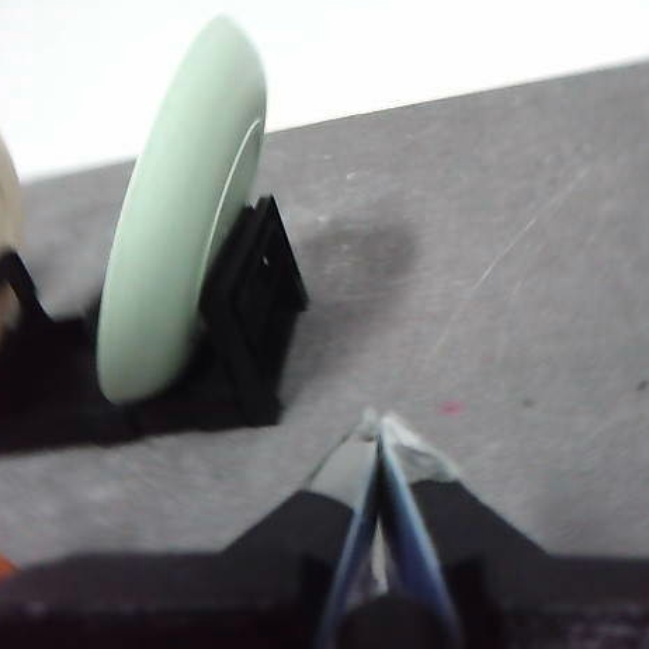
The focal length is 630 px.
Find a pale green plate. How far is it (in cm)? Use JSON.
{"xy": [190, 186], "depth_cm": 25.5}
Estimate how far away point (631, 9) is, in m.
0.68
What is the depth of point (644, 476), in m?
0.25
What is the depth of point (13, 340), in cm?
41.1
